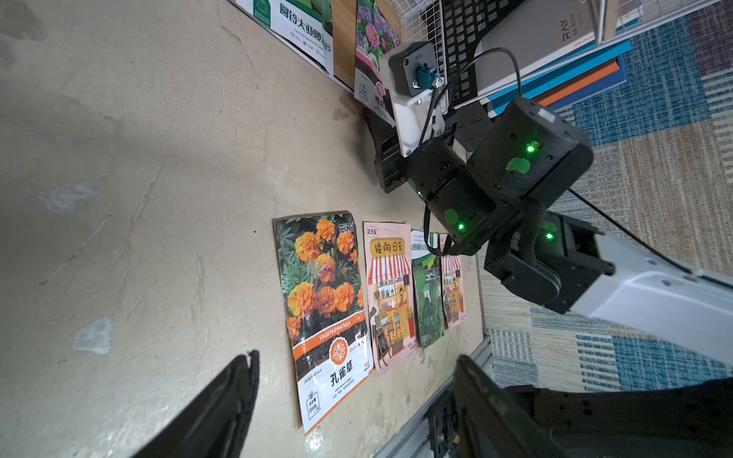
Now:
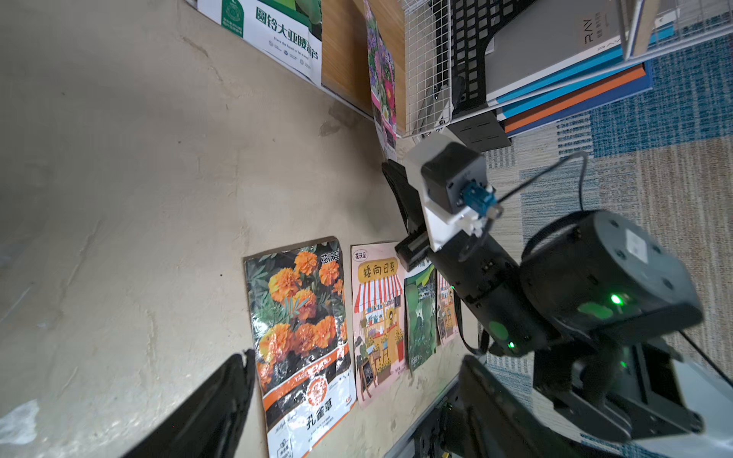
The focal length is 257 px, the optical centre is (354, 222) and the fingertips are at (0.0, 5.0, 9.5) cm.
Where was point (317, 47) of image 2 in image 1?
[329, 41]
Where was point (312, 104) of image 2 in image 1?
[325, 91]
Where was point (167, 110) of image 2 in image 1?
[210, 84]
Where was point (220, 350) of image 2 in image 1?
[255, 299]
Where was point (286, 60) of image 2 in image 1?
[305, 50]
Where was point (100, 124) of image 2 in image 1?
[160, 89]
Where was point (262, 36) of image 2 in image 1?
[285, 28]
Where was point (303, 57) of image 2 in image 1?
[318, 48]
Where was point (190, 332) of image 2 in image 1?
[231, 278]
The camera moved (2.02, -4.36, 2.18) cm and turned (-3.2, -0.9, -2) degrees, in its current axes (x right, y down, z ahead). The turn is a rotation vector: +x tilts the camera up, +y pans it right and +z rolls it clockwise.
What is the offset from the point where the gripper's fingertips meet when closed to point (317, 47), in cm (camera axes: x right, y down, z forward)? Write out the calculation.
In image 1: (329, 41)
Lens distortion: small, but non-square pixels can throw off triangulation
Estimated depth ≈ 25.5 cm
Right of the camera ≈ -3.7 cm
Down from the camera ≈ -16.3 cm
Offset = (right, down, depth) − fingertips = (-3.7, -16.3, 25.5) − (0.0, 5.0, 9.5) = (-3.7, -21.3, 16.0) cm
Is that point where the fingertips would close? no
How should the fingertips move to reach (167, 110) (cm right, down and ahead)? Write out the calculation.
In image 1: (210, 84)
Lens distortion: small
With the camera's turn undone = (210, 84) rotated by (3.2, 0.9, 2) degrees = (216, 61)
Parallax in x = 216 − 167 = 49 px
Pixels from centre = 216 − 354 = -138 px
Depth = (focal length × move right − pixels from centre × move ahead) ÷ parallax = (257 × 2.02 − (-138) × 2.18) ÷ 49 = (519.14 − (-300.84)) ÷ 49 = 819.98 ÷ 49 = 16.7 cm
Right of the camera ≈ -12.2 cm
Down from the camera ≈ -6.8 cm
Offset = (right, down, depth) − fingertips = (-12.2, -6.8, 16.7) − (0.0, 5.0, 9.5) = (-12.2, -11.8, 7.2) cm
Is that point where the fingertips would close? no
